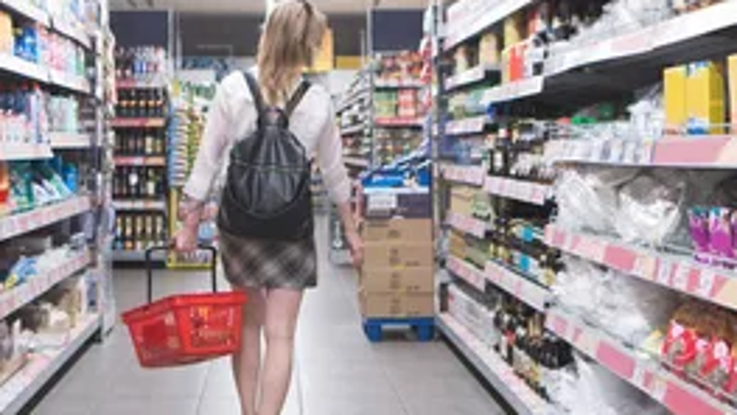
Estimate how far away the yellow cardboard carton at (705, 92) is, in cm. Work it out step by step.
Edges: (705, 61), (706, 133)
True span ≈ 19.9 cm
Span in pixels = sqrt((706 - 705)^2 + (133 - 61)^2) = 72 px
Focal length ≈ 870 px
Distance = focal length * true span / span in pixels = 870 * 19.9 / 72 = 240.5 cm
